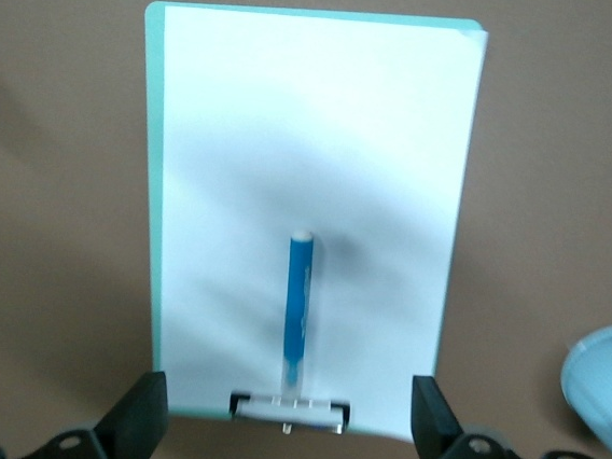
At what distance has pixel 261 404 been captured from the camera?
1.082ft

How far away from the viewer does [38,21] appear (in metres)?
0.288

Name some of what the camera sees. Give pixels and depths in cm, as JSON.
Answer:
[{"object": "clipboard", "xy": [313, 210], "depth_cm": 29.7}]

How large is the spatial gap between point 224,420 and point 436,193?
0.810 feet

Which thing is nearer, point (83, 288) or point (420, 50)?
point (420, 50)

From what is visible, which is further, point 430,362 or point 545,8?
point 430,362

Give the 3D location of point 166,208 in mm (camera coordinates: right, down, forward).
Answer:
(-101, -15, 307)

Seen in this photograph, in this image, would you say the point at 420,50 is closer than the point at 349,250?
Yes

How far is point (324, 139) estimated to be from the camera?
0.939ft

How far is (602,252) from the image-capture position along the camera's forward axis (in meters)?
0.285

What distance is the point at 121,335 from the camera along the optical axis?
33.4cm

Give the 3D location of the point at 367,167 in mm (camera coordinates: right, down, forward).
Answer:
(43, -43, 288)

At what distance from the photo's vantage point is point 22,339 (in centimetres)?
34.2

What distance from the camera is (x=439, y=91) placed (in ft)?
0.896

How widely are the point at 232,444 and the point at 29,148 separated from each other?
27.9cm

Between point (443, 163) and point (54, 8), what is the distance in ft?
0.929

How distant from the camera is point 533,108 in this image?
0.271 m

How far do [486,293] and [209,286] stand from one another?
205 millimetres
